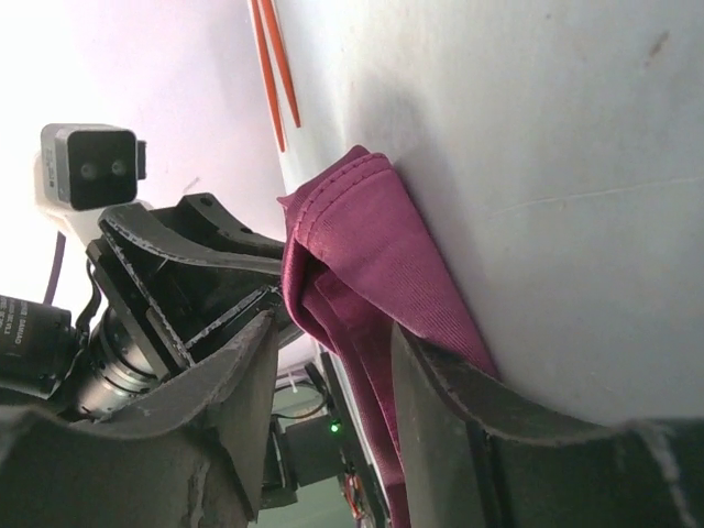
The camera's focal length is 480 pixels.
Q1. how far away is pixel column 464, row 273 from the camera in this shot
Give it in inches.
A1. 4.3in from the camera.

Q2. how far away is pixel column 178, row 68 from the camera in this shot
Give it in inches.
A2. 20.5in from the camera.

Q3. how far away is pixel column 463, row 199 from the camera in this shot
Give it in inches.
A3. 3.9in from the camera.

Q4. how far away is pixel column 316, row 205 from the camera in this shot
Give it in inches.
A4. 5.1in from the camera.

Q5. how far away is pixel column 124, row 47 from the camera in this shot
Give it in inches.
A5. 19.4in from the camera.

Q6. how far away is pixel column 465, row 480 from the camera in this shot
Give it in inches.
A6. 2.5in from the camera.

